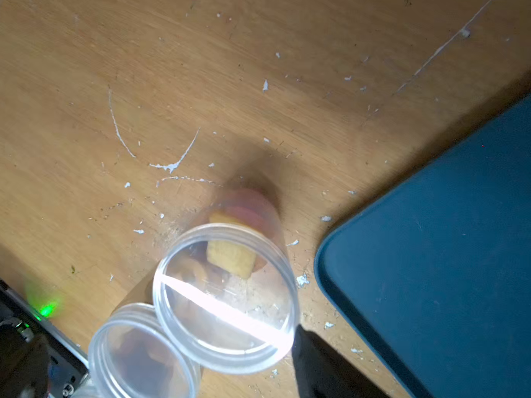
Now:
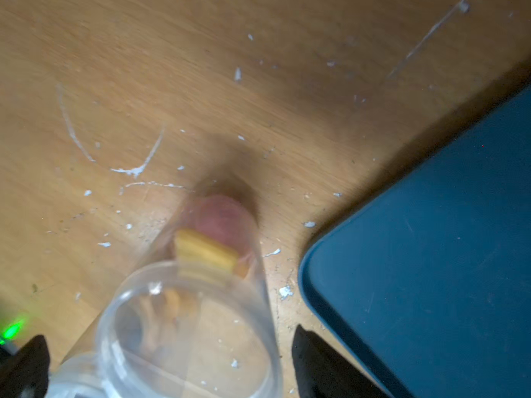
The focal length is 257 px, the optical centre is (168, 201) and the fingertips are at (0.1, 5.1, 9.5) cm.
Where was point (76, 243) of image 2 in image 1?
[114, 229]
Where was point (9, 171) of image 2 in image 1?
[59, 164]
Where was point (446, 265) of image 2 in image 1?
[452, 259]
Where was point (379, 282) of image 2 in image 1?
[390, 274]
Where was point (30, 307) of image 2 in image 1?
[67, 287]
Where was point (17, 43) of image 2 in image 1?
[77, 56]
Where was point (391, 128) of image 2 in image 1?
[401, 134]
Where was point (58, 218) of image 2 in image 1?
[99, 206]
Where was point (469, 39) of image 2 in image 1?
[470, 59]
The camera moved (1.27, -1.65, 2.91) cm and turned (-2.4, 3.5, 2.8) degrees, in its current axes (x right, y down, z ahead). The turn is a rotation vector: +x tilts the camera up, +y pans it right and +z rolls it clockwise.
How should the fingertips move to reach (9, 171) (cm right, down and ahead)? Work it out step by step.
Same point in image 1: (59, 164)
Lens distortion: small
With the camera's turn undone = (59, 164) rotated by (2.4, -3.5, -2.8) degrees = (37, 158)
Parallax in x = 37 - 9 = 28 px
Pixels from centre = 37 - 168 = -131 px
Depth = (focal length · move right - pixels from centre · move ahead) / parallax = (257 · 1.27 - (-131) · 2.91) / 28 = (326.39 - (-381.21)) / 28 = 707.6 / 28 = 25.3 cm
Right of the camera ≈ -15.8 cm
Down from the camera ≈ -2.7 cm
From the fingertips = (right, down, depth) - fingertips = (-15.8, -2.7, 25.3) - (0.1, 5.1, 9.5) = (-15.9, -7.8, 15.8) cm
Between the fingers? no
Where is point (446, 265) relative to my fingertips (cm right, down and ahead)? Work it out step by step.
Same point in image 1: (452, 259)
Lens distortion: small
With the camera's turn undone = (452, 259) rotated by (2.4, -3.5, -2.8) degrees = (420, 232)
Parallax in y = 232 - 265 = -33 px
Pixels from centre = 232 - 201 = 31 px
Depth = (focal length · move down - pixels from centre · move ahead) / parallax = (257 · (-1.65) - 31 · 2.91) / (-33) = (-424.05 - 90.21) / (-33) = -514.26 / (-33) = 15.6 cm
Right of the camera ≈ 16.9 cm
Down from the camera ≈ 3.7 cm
From the fingertips = (right, down, depth) - fingertips = (16.9, 3.7, 15.6) - (0.1, 5.1, 9.5) = (16.8, -1.4, 6.1) cm
Between the fingers? no
